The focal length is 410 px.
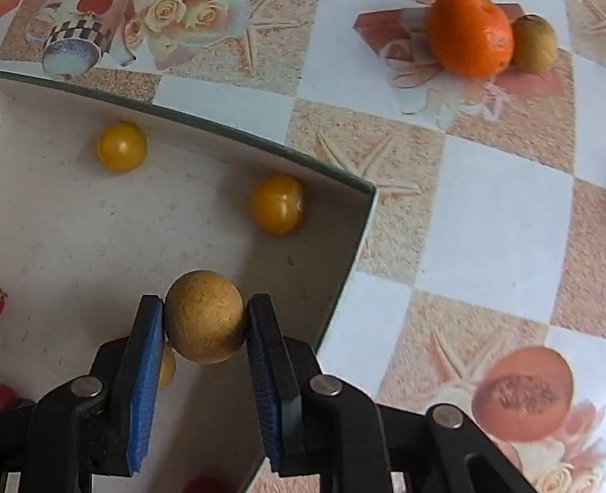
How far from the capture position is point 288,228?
14.8cm

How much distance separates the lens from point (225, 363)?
0.517 ft

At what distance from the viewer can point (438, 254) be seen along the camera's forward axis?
15.8 cm

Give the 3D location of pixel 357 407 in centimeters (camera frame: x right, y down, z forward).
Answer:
(1.2, 3.1, 7.5)

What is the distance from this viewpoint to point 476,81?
16.2cm

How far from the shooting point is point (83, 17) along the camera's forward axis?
0.599ft

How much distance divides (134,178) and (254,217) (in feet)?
0.203

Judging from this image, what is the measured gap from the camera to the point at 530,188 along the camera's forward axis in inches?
6.15

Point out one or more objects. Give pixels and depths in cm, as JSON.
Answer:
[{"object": "orange", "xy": [470, 32], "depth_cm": 13.4}, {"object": "tan longan", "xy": [205, 318], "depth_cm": 10.6}]

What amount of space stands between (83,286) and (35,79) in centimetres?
9.9

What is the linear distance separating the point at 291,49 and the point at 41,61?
0.479 feet

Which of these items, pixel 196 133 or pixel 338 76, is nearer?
pixel 196 133

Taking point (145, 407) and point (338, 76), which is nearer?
point (145, 407)

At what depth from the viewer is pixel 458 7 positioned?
0.436 feet

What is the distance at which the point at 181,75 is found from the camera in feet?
0.570

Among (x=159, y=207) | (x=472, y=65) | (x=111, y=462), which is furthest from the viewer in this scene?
(x=159, y=207)

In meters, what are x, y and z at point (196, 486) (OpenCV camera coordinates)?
(-0.038, 0.101, 0.147)

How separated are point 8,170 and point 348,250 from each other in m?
0.179
